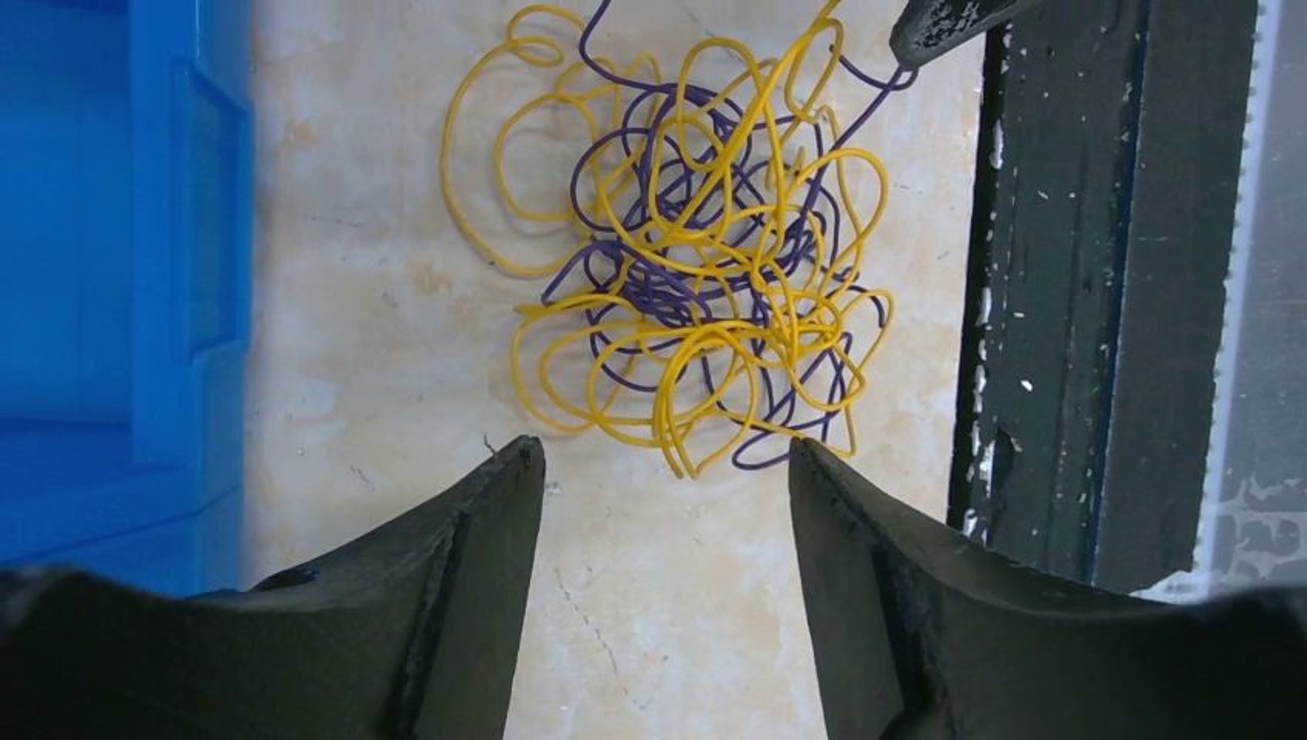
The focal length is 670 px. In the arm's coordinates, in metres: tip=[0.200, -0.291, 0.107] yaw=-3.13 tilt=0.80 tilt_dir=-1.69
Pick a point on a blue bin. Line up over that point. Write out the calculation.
Blue bin: at (170, 304)
Going straight down, the gripper lands at: (629, 401)
Offset right in the picture ≈ -0.120 m
Offset up in the picture ≈ 0.033 m
Picture right, in the arm's axes = (cos(yaw), sin(yaw)) = (cos(-3.13), sin(-3.13)) = (-1.000, -0.012)
Picture up, in the arm's axes = (-sin(yaw), cos(yaw)) = (0.012, -1.000)
Move = offset right × picture right + offset up × picture up = -0.120 × (-1.000, -0.012) + 0.033 × (0.012, -1.000) = (0.120, -0.032) m
New position = tip + move = (0.200, -0.291) + (0.120, -0.032) = (0.320, -0.323) m
Length of the move = √(0.120² + (-0.032)²) = 0.124 m
Lined up already (within 0.02 m)? 0.124 ≥ 0.02, so no
